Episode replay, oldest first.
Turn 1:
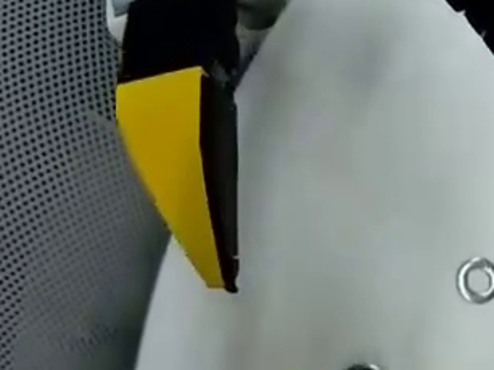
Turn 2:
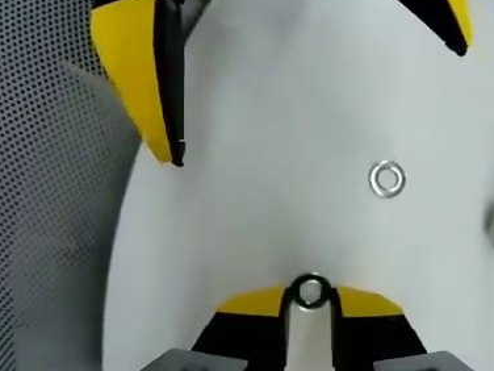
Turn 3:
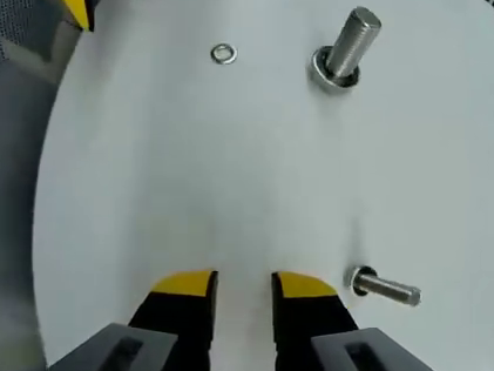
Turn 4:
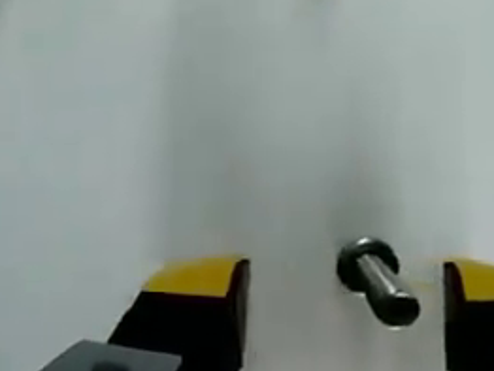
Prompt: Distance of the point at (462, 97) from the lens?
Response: 5.2 inches

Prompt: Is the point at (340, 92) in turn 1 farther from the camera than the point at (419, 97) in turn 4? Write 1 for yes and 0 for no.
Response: 1

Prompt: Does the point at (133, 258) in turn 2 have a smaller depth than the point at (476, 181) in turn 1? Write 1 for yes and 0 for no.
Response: 0

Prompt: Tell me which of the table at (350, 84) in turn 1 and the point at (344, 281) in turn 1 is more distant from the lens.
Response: The table at (350, 84) in turn 1

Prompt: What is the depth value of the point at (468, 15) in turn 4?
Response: 5.2 inches

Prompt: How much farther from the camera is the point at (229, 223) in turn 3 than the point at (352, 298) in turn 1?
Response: 0.8 inches

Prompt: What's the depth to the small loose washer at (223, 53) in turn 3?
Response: 6.6 inches

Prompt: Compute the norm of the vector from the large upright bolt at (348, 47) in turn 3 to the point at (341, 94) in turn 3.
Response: 1.9 inches

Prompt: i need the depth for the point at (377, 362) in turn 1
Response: 4.5 inches

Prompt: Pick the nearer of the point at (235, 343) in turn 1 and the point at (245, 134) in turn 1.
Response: The point at (235, 343) in turn 1

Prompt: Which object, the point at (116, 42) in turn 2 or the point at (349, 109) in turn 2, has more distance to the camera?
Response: The point at (349, 109) in turn 2

